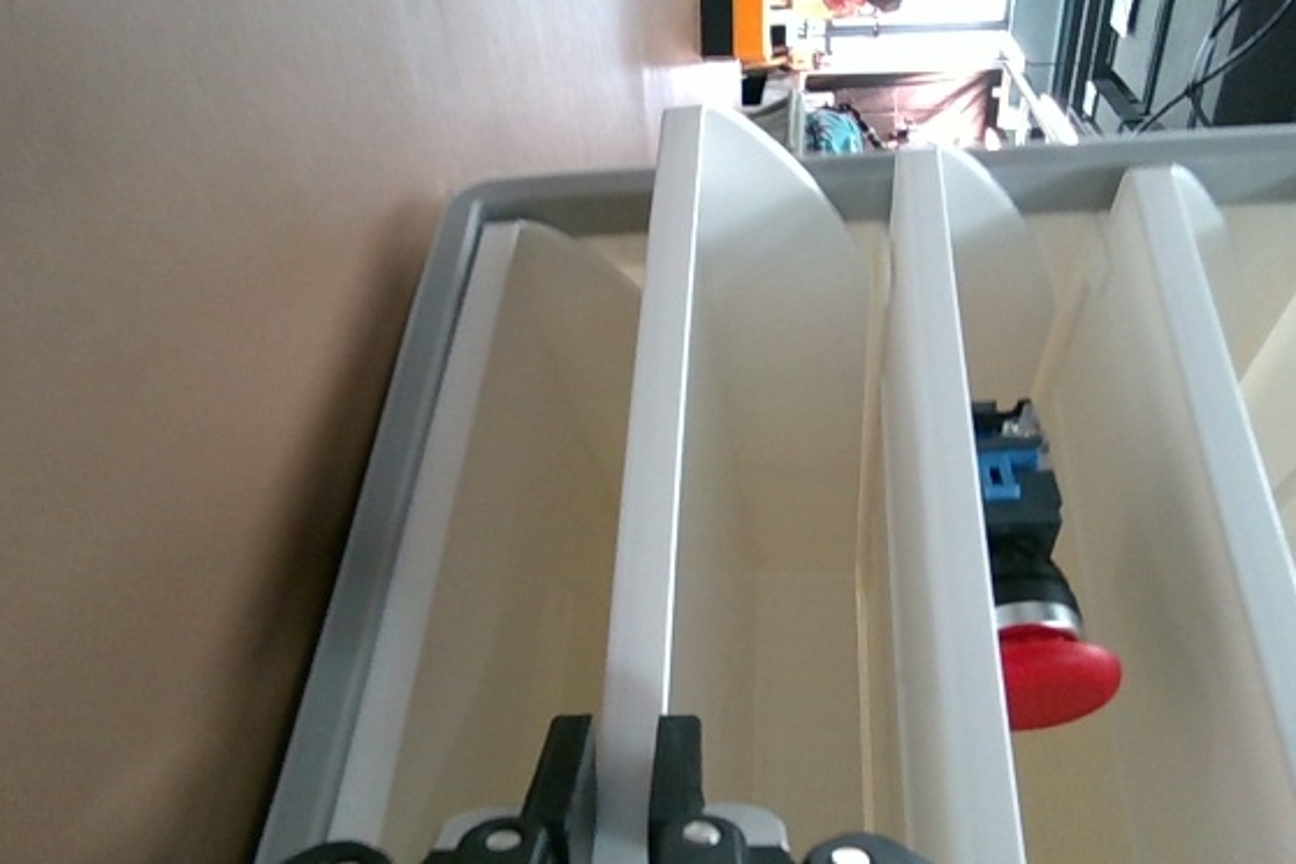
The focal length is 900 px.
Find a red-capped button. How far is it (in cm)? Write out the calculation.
Pixel: (1062, 675)
Edge pixels: (1059, 632), (1066, 722)
Apparent span = √((1066 − 1059)² + (722 − 632)²) = 90 px
Real span ≈ 2.1 cm
Depth = focal length × real span ÷ apparent span = 900 × 2.1 ÷ 90 = 21.0 cm
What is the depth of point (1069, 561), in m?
0.30
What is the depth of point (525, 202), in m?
0.29
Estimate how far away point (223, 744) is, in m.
0.19
